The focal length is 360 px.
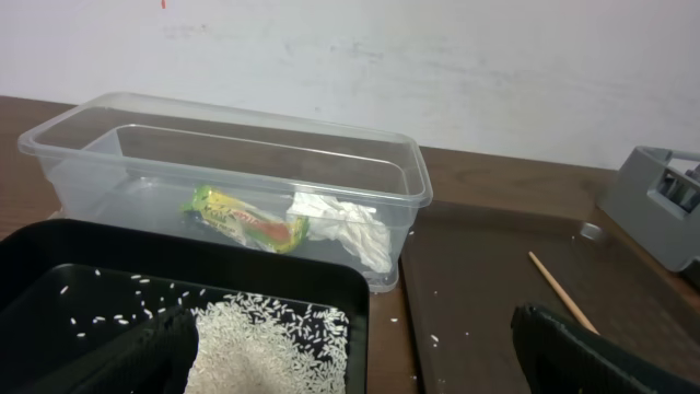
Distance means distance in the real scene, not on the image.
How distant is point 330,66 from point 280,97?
0.096 meters

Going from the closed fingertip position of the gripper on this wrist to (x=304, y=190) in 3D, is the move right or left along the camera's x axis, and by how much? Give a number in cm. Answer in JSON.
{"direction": "left", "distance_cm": 3.6}

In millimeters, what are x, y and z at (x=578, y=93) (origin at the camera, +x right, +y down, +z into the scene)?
(387, -179, 605)

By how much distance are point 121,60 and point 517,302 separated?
625 mm

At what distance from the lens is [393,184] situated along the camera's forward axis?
0.389 metres

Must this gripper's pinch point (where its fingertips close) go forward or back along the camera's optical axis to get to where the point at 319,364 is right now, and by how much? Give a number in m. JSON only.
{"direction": "forward", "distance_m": 0.161}

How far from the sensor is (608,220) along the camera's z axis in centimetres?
52.0

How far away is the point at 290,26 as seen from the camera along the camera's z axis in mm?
522

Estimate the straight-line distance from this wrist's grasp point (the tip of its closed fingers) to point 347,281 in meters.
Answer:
0.197

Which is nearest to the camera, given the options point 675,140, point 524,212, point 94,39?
point 524,212

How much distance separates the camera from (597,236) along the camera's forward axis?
458 mm

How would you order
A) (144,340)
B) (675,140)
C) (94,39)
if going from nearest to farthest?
(144,340) < (94,39) < (675,140)

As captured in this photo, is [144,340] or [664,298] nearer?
[144,340]

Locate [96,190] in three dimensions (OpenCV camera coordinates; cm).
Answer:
(-20.6, -0.6, 28.4)

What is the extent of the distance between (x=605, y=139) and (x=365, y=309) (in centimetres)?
63.0

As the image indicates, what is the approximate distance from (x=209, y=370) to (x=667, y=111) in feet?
2.689

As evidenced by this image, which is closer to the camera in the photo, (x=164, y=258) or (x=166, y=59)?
(x=164, y=258)

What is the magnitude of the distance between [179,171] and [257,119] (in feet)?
0.457

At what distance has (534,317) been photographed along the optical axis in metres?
0.082

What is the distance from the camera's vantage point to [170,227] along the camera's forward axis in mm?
297

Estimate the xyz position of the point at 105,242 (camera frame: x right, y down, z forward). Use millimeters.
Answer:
(-202, 36, 287)

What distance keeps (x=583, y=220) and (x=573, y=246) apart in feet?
0.300

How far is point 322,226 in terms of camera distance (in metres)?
0.295

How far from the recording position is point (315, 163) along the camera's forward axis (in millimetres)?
402

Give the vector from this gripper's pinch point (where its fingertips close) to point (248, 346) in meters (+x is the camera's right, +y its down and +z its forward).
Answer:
(-0.075, 0.075, 0.163)

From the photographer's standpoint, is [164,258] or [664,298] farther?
[664,298]

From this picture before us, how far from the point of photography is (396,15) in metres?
0.523
